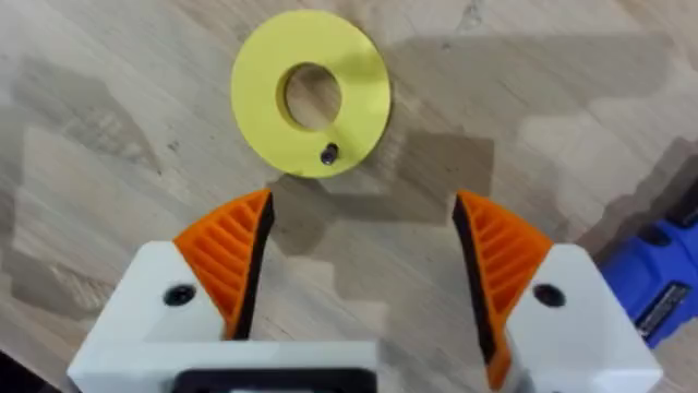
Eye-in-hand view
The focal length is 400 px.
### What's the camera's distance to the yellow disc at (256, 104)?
Looks like 9.0 inches.

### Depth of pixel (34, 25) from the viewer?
Maybe 9.8 inches.

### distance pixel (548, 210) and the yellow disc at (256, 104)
Approximately 7.2 inches.

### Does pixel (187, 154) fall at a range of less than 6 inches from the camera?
no

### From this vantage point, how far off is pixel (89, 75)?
Around 9.9 inches.

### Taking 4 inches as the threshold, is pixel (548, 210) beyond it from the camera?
yes

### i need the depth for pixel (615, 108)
Somewhere near 8.7 inches.

